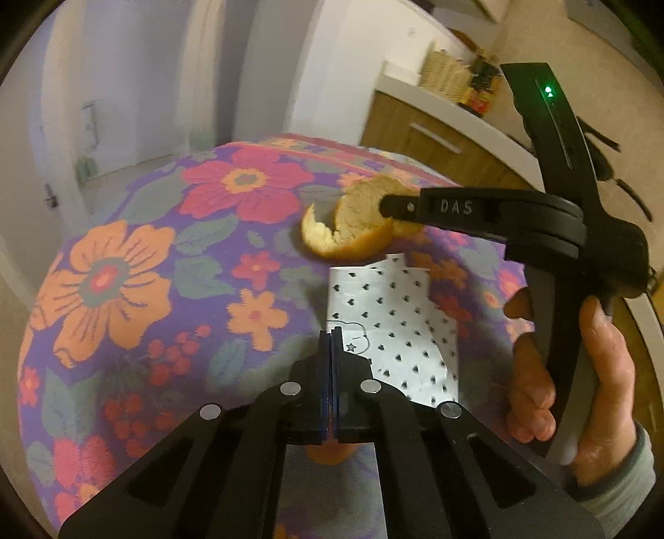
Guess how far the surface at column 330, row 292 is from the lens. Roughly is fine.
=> 15 cm
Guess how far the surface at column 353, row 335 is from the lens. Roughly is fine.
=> 13 cm
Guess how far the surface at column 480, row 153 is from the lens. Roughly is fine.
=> 44 cm
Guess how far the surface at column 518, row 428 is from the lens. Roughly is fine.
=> 10 cm
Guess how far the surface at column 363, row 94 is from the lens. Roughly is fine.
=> 54 cm
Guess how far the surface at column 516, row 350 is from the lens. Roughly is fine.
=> 11 cm
